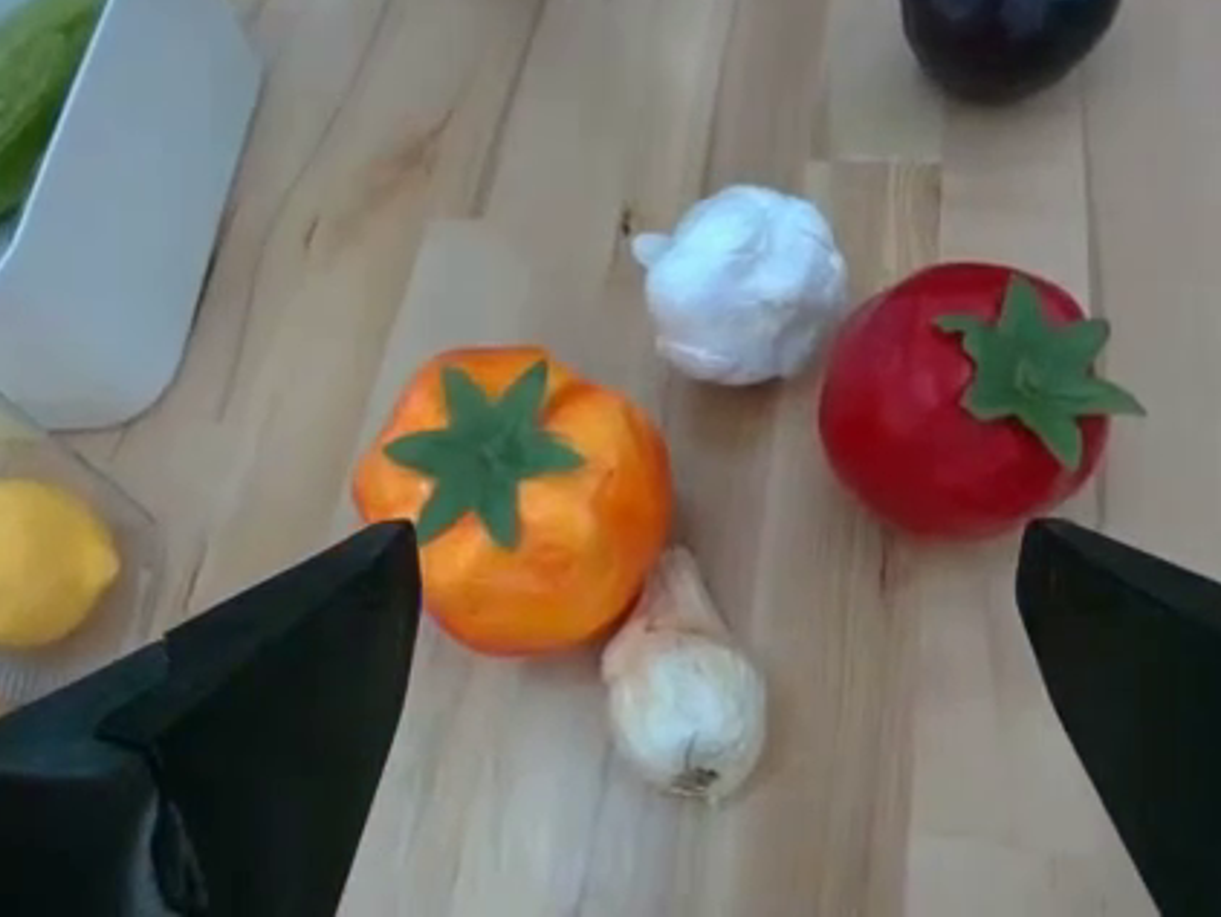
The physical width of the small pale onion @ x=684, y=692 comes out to 3.6 centimeters.
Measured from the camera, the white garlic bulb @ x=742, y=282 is 24.8 centimeters away.
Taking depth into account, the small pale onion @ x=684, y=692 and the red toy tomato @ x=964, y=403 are 8.9 centimeters apart.
